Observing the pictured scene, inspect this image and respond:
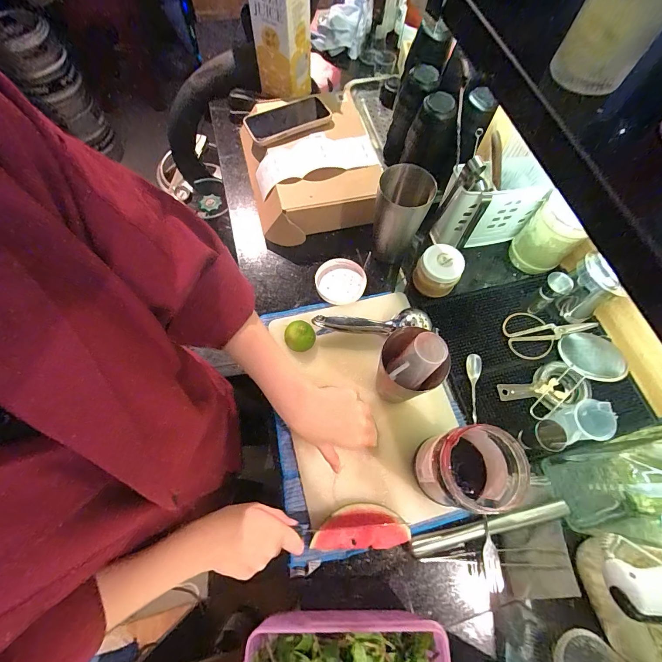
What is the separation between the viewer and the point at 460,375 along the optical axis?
55.9 cm

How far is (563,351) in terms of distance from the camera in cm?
56.4

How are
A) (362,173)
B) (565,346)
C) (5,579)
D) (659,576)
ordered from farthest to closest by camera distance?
1. (362,173)
2. (565,346)
3. (659,576)
4. (5,579)

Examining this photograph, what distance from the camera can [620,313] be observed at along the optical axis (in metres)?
0.558

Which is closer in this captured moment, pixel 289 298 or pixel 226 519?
pixel 226 519

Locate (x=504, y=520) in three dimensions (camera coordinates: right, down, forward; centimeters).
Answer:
(23.5, 25.6, 46.0)

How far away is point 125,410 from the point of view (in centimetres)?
25.0

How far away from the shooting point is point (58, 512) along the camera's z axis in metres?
0.207

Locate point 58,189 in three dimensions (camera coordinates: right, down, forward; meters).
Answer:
(-0.172, -0.089, 0.214)

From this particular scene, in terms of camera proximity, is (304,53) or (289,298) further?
(304,53)

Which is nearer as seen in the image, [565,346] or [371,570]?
[371,570]

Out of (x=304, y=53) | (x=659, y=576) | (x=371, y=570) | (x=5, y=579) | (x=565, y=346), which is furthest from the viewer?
(x=304, y=53)

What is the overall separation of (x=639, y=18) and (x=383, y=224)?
0.330 meters

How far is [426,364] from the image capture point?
1.354ft

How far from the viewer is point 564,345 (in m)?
0.571

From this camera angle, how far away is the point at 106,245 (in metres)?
0.249

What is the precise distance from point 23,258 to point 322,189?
19.62 inches

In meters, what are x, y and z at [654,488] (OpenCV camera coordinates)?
(0.361, 0.175, 0.379)

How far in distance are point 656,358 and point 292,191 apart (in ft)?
2.149

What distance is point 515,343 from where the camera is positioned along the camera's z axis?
1.916 ft

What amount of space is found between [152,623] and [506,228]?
1379 mm

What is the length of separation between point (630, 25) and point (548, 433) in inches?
16.84

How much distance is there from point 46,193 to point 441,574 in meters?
0.574
